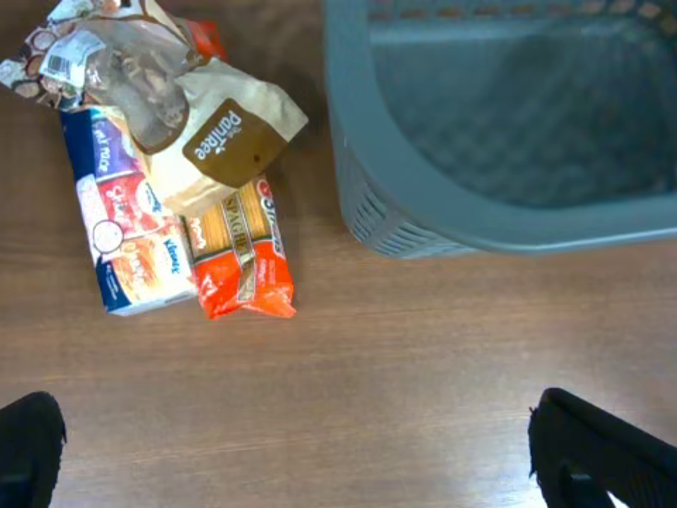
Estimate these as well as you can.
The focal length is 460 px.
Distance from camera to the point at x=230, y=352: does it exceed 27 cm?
Yep.

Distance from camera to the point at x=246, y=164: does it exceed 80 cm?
Nope.

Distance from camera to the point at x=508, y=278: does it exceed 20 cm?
Yep.

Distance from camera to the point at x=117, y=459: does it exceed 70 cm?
Nope.

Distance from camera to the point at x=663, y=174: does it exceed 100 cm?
Nope.

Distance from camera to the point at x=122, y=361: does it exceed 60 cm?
Nope.

